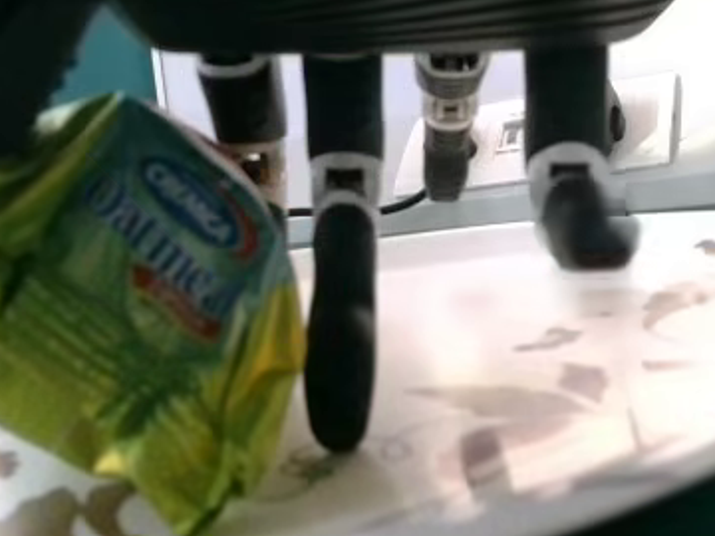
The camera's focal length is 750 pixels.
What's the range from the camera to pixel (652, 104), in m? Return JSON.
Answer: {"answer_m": 0.509}
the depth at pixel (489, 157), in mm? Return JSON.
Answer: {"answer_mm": 568}
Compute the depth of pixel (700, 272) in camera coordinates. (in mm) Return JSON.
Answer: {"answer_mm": 196}
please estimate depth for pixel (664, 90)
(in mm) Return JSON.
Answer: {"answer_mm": 512}
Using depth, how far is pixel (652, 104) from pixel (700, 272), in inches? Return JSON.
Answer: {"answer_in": 14.0}
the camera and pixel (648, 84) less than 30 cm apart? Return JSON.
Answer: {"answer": false}
